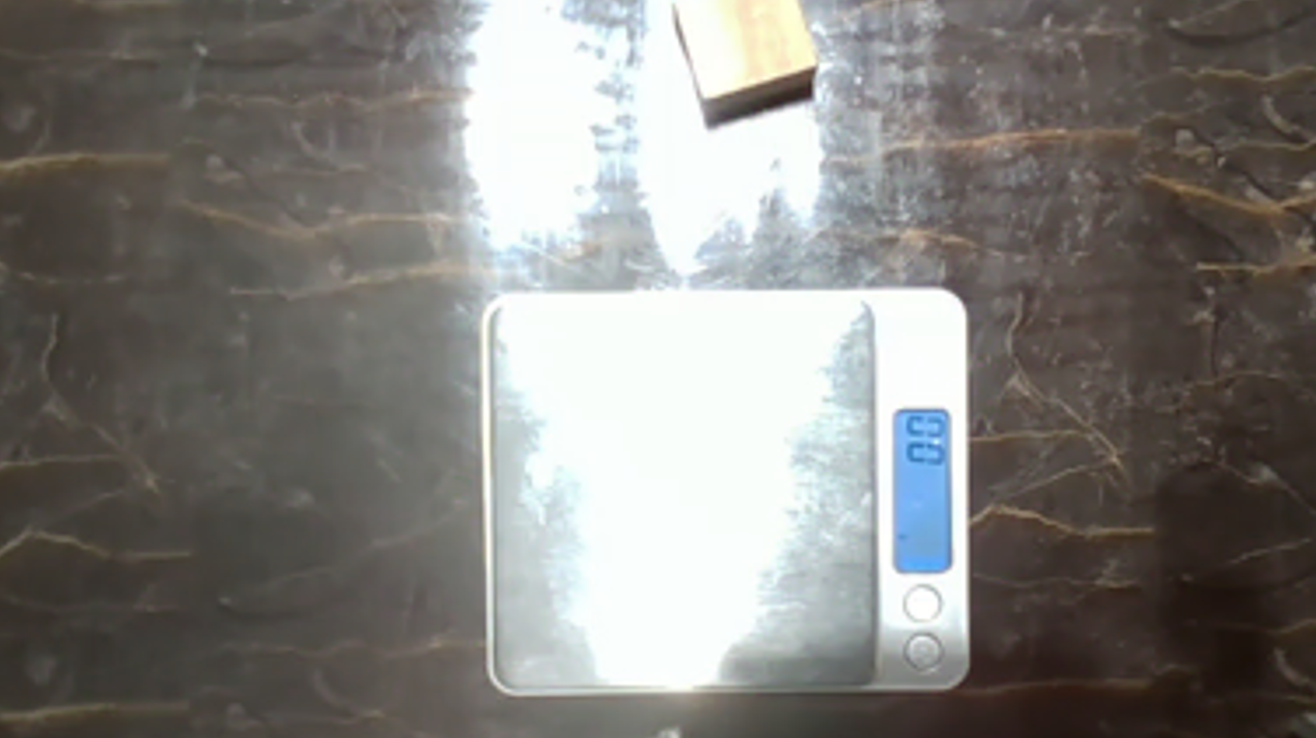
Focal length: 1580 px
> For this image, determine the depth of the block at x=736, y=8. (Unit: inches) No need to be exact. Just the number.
16
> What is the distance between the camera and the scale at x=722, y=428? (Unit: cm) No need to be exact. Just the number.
42
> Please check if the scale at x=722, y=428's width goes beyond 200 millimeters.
No
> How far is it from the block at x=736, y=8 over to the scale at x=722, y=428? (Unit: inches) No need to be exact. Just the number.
4
